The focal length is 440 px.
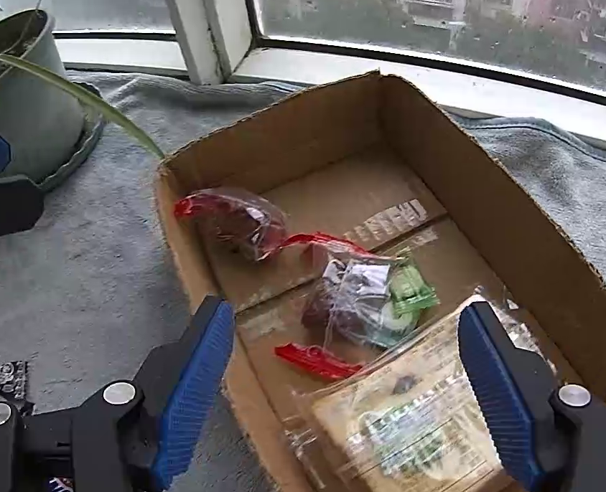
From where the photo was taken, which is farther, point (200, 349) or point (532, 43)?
point (532, 43)

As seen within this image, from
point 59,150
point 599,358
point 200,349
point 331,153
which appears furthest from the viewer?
point 59,150

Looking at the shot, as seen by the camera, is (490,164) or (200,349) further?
(490,164)

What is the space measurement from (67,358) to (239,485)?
0.459 ft

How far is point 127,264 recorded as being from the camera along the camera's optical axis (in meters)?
0.29

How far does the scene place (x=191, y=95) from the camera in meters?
0.36

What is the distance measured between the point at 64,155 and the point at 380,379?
1.052 ft

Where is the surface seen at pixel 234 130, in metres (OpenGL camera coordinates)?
(-0.043, 0.070, -0.261)

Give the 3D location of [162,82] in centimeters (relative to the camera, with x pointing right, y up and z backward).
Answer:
(-13.1, 14.6, -37.2)

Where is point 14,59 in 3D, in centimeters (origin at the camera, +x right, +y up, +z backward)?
(-21.1, 12.4, -24.7)

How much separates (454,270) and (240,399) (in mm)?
148

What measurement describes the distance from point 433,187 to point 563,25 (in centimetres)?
16.6

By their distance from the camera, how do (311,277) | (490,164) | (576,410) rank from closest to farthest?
(576,410) < (490,164) < (311,277)

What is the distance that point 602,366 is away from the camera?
18.5 cm

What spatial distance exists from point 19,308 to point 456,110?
0.37 meters

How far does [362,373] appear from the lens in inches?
7.75

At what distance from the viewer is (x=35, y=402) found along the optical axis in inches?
9.55

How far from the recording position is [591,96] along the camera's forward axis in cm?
29.1

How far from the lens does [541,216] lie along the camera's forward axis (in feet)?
0.66

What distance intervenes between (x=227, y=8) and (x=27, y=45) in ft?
0.61

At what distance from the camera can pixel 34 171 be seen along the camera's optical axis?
0.33 m

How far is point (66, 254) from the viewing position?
0.991 ft
